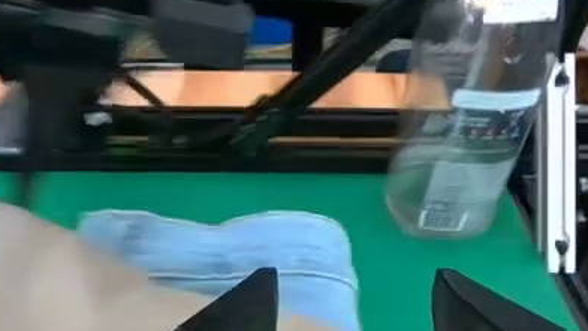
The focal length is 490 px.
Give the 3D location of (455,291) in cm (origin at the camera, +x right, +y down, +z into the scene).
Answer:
(3.0, 2.3, 8.9)

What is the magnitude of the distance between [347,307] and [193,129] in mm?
234

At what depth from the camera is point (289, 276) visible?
233 millimetres

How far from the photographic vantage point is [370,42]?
1.093 ft

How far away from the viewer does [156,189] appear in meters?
0.39

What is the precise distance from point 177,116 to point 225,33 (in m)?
0.28

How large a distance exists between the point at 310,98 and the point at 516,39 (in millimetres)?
149

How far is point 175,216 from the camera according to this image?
0.36 meters

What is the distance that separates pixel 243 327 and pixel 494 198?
0.29m

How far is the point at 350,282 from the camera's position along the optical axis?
24.4 cm

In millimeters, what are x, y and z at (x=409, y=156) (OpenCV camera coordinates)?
(79, -6, 335)

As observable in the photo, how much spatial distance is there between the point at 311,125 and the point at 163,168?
13.6 centimetres

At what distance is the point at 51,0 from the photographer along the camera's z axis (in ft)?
0.54

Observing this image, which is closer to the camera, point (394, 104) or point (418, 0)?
point (418, 0)

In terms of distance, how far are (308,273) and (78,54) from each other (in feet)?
0.46

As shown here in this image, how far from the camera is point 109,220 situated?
0.25 meters

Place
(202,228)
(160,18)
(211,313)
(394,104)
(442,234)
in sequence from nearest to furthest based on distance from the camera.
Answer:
(211,313) < (160,18) < (202,228) < (442,234) < (394,104)

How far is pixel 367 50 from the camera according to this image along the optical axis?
33.6cm

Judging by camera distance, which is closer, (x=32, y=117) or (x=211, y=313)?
(x=211, y=313)

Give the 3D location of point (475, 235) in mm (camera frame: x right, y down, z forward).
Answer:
(133, 52, 353)

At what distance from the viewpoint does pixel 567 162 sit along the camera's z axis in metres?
0.34

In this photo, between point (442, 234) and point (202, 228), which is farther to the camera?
point (442, 234)

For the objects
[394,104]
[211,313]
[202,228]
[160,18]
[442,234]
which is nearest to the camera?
[211,313]
